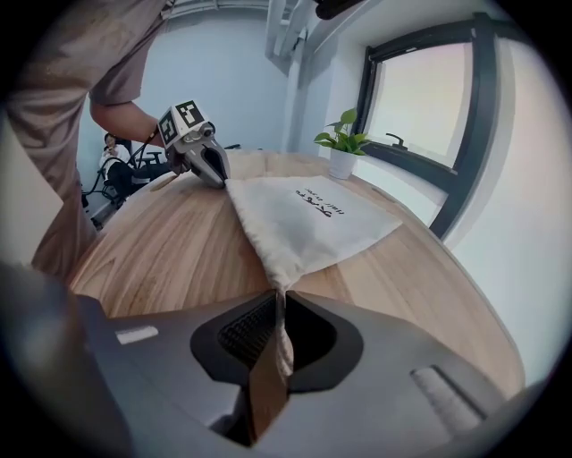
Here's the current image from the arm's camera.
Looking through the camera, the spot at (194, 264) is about 0.13 m away.
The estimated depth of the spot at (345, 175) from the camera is 0.45 m.
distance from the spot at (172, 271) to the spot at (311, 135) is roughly 1.36 m
